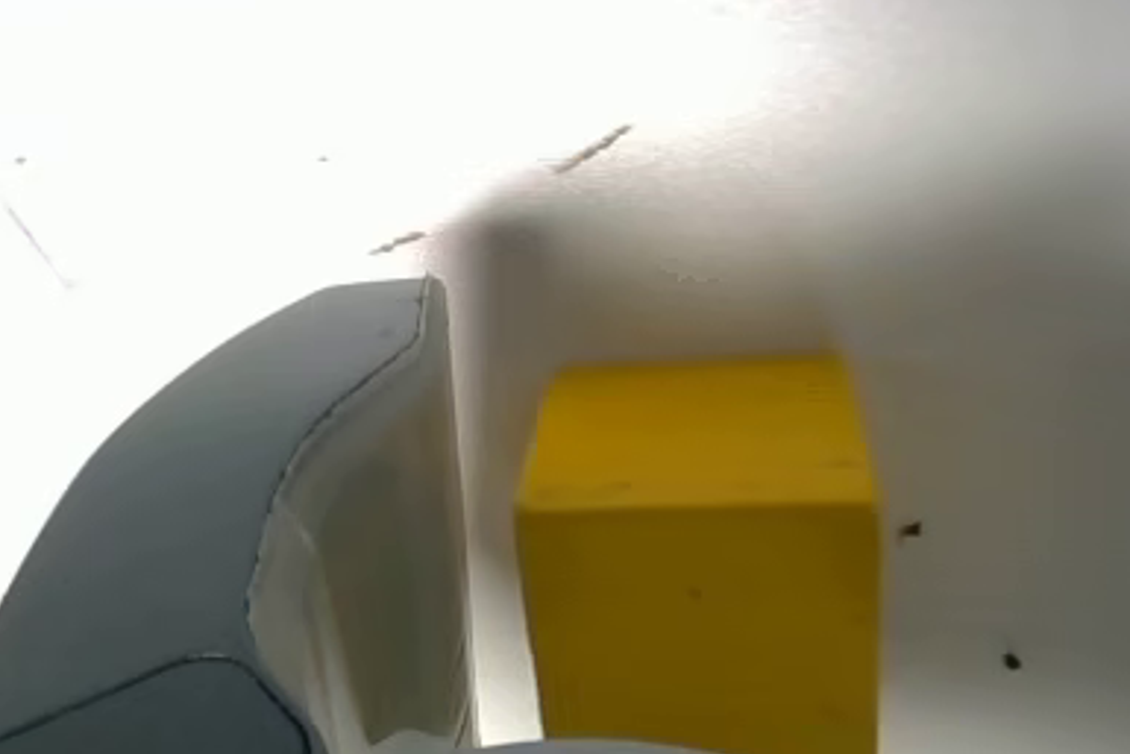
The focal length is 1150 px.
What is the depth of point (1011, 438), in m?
0.156
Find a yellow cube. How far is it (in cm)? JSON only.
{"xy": [694, 511], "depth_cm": 12.3}
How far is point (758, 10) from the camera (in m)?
0.139
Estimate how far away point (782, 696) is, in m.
0.131
